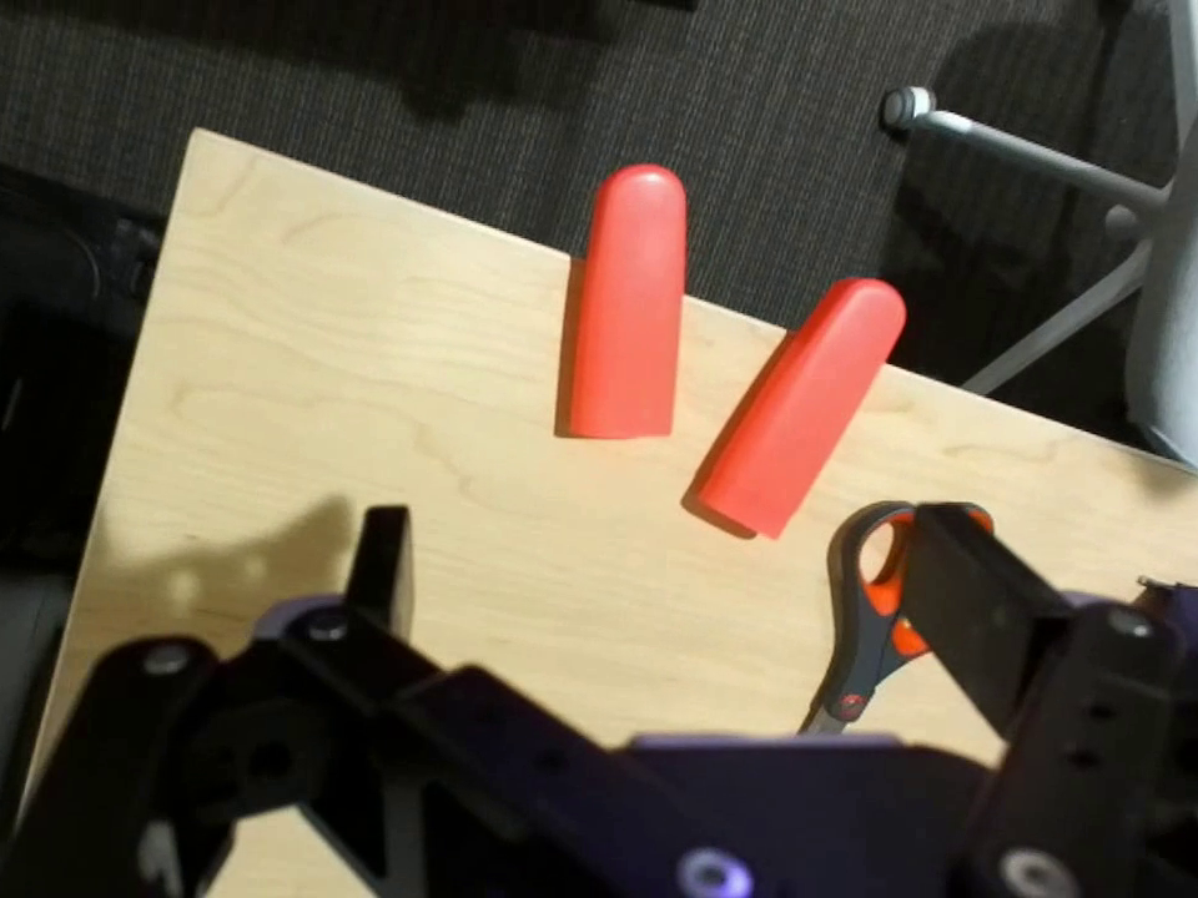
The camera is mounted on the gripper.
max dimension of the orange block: 4.3 in
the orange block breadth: 1.8 in
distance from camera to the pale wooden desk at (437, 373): 14.5 in
